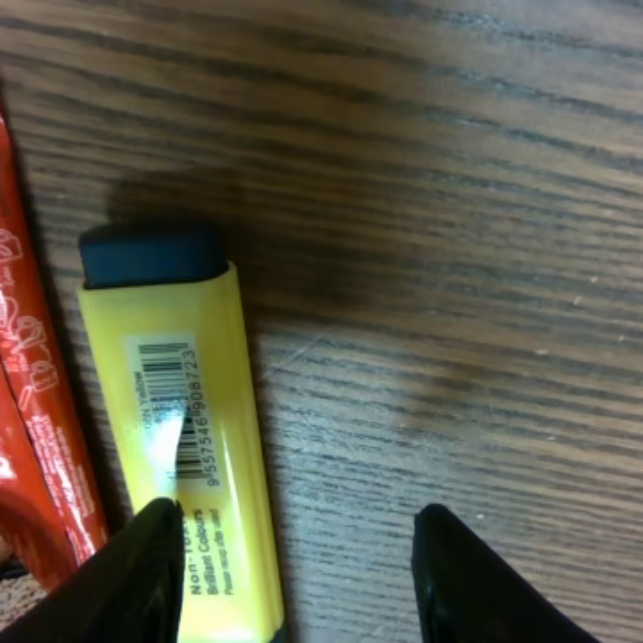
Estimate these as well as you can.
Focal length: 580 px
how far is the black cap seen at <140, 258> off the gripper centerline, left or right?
left 2.5 cm
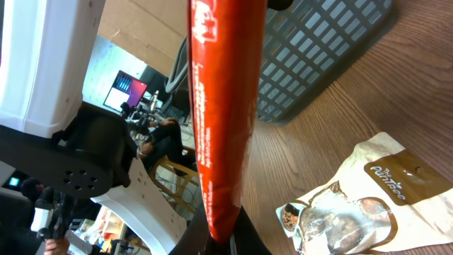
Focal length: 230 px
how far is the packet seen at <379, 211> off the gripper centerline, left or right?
right 19.2 cm
